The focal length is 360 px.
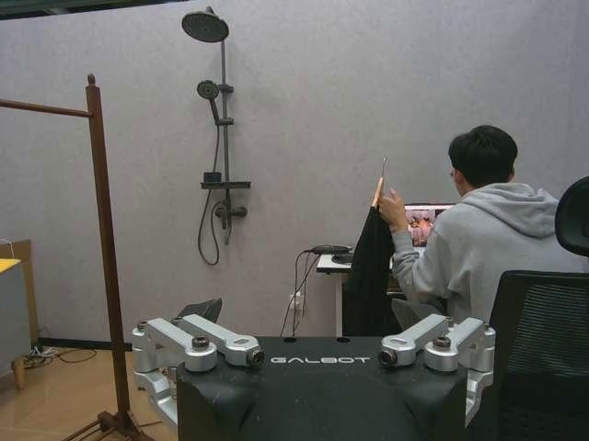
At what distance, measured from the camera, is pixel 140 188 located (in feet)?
7.62

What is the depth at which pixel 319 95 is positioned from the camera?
2067 millimetres

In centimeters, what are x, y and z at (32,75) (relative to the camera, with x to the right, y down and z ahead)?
(-169.8, -97.6, 235.2)

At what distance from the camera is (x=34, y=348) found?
8.047ft

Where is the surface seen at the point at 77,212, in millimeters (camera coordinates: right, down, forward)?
(-1437, -74, 2420)

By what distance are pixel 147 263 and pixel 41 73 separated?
142.7 centimetres

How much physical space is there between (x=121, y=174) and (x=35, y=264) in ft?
3.14

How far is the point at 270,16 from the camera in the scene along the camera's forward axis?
205.8cm

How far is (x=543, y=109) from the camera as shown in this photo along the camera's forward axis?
188.6 cm

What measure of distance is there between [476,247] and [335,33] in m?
1.56

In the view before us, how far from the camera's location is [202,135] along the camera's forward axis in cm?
221.1

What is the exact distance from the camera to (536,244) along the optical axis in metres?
0.93

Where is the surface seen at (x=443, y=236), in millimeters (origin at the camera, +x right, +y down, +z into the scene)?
(440, 38, 1037)

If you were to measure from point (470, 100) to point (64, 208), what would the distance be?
2.62 metres

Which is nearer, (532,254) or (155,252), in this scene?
(532,254)

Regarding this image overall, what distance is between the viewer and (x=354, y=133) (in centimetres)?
206.3

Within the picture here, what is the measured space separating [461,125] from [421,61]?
1.364 ft

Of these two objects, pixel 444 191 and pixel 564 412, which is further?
pixel 444 191

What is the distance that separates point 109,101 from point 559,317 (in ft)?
8.21

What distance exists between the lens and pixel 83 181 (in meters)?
2.38

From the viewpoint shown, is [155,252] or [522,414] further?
[155,252]
